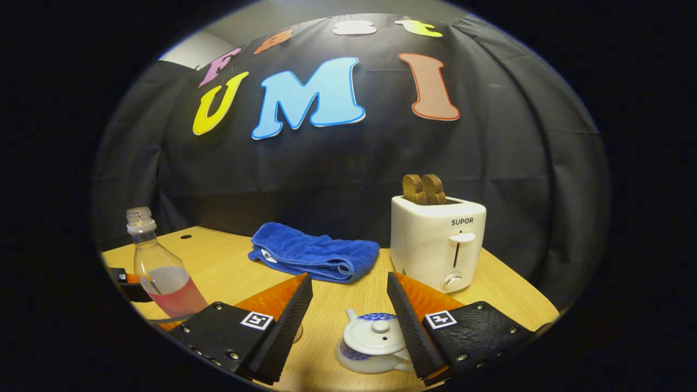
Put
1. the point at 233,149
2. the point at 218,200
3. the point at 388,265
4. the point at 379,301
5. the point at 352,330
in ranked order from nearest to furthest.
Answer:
the point at 352,330 < the point at 379,301 < the point at 388,265 < the point at 233,149 < the point at 218,200

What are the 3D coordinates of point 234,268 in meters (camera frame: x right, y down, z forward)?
(-0.249, 0.168, 0.291)

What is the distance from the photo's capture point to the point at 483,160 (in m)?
0.37

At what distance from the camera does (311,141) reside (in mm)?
420

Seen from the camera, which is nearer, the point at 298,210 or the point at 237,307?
the point at 237,307

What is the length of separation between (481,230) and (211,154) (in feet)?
2.50

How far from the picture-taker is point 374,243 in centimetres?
39.8

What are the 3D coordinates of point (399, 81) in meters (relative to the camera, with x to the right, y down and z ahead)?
(0.146, -0.388, 0.375)

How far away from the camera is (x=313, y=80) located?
399 millimetres

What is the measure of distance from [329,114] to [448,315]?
0.47m

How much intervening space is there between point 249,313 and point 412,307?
95mm

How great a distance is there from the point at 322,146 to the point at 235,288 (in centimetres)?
40.9

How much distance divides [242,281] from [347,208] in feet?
1.03

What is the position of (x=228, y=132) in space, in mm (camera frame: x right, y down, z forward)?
(-410, -262, 445)

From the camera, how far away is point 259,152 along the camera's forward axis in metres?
0.44

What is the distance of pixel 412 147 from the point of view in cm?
40.4

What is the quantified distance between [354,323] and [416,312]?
0.06 m

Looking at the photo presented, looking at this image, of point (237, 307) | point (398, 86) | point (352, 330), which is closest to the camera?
point (237, 307)

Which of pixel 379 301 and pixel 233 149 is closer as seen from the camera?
pixel 379 301

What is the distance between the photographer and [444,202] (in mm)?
261

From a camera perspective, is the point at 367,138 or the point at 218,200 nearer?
the point at 367,138

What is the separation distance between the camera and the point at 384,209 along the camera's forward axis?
43.3 centimetres

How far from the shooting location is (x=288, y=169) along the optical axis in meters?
0.44
